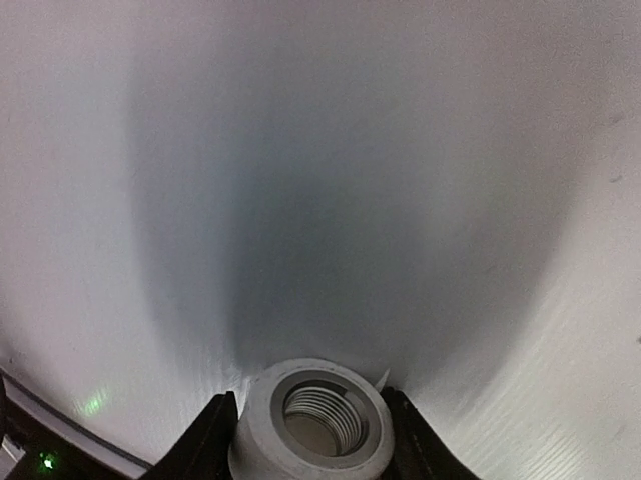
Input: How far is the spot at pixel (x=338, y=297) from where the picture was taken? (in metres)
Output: Roughly 0.082 metres.
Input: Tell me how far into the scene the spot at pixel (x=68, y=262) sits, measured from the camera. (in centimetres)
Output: Roughly 9.8 centimetres from the viewpoint.
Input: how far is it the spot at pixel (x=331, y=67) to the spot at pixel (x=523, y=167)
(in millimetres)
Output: That's roughly 45 millimetres.
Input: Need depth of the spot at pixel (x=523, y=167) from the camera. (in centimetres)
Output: Somewhere near 6.2 centimetres.
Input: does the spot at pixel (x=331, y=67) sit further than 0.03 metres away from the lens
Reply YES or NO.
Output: YES
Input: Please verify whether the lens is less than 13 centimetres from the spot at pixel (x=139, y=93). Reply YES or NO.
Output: YES
